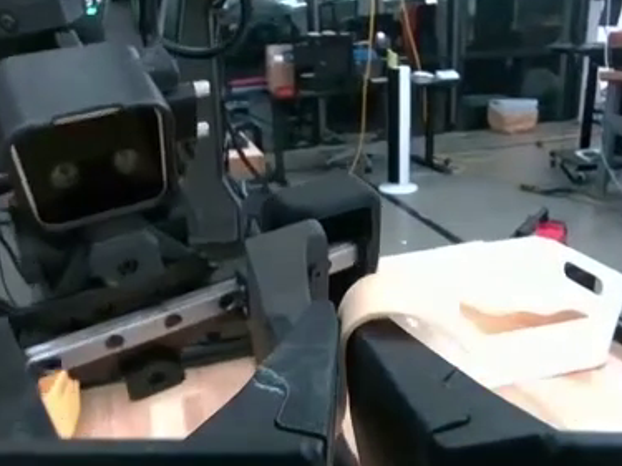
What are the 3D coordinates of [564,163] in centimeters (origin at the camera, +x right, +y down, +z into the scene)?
(185.7, -51.0, 398.7)

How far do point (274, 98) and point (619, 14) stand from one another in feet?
7.844

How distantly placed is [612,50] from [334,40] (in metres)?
1.786

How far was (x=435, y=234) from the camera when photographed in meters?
3.159

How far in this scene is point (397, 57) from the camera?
12.707 ft

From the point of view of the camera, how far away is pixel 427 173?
4.512 meters

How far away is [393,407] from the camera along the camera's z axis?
7.2cm

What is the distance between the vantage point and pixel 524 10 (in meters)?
4.552

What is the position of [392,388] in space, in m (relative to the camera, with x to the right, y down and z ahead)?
(0.011, 0.021, 0.072)

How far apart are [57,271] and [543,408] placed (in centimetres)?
41.2

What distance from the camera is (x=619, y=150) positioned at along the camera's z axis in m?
3.603

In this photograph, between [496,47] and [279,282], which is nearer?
[279,282]

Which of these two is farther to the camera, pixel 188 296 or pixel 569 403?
pixel 569 403

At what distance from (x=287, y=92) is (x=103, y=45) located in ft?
11.702

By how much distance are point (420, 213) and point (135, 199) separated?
346.7 centimetres

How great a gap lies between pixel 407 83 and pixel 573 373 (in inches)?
141.80

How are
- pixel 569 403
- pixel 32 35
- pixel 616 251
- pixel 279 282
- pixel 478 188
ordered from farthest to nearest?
pixel 478 188 → pixel 616 251 → pixel 569 403 → pixel 32 35 → pixel 279 282

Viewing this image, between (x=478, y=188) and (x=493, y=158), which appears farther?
(x=493, y=158)

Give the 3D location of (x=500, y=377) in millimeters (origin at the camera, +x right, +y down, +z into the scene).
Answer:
(165, 126, 473)

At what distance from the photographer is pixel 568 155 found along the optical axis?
405.4 cm

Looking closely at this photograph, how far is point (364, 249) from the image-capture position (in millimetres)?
204

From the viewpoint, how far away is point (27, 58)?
0.157 meters

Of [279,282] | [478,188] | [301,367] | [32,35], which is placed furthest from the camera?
[478,188]
